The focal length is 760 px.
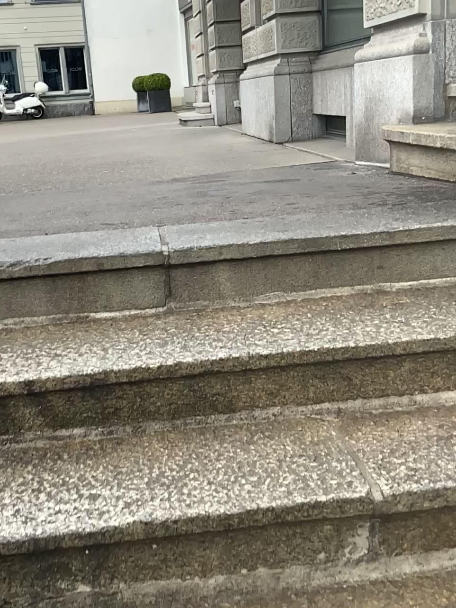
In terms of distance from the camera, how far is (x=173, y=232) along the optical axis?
203 cm

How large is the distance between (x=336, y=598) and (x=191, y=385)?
0.53m

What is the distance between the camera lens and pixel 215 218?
7.22ft

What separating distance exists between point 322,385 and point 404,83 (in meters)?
2.32

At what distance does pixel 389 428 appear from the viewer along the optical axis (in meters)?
1.63

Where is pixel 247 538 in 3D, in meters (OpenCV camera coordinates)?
(0.04, 0.43, 1.41)

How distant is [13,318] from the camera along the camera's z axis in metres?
1.83

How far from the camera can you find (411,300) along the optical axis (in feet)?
6.33

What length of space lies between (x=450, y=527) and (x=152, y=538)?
0.55 meters

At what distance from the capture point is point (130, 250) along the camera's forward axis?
74.8 inches

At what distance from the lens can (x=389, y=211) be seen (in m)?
2.12

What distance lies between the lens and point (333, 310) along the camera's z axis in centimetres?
188

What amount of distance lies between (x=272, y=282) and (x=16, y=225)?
2.90 ft

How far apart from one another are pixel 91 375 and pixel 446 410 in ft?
2.54

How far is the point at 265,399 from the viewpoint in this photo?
1687mm

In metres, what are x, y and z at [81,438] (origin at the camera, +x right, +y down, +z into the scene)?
(-0.32, 0.29, 1.63)

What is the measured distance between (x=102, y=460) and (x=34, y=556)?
0.77ft

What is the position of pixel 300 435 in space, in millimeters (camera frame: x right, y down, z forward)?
(154, 276, 1611)
